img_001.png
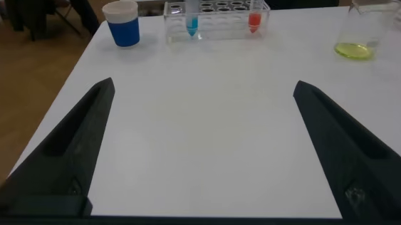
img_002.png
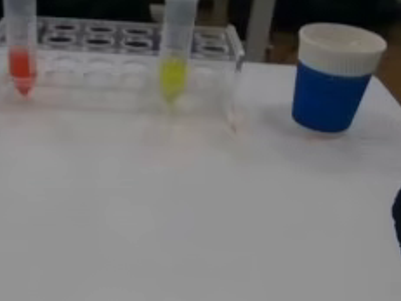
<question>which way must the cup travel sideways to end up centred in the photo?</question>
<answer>left</answer>
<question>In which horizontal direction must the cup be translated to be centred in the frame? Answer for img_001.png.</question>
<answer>right</answer>
